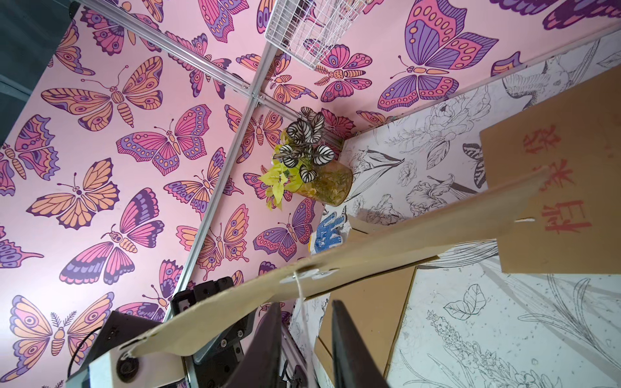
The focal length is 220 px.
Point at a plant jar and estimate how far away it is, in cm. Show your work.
Position in the image: (328, 189)
Endpoints: (318, 200), (335, 160)
Size in pixels = √((335 - 318)² + (200 - 160)²) = 43 px
Actual size ≈ 13.9 cm
Depth = focal length × actual size / size in pixels = 220 × 13.9 / 43 = 71.1 cm
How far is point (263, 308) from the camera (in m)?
0.743
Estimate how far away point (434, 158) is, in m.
0.479
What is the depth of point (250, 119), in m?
0.827
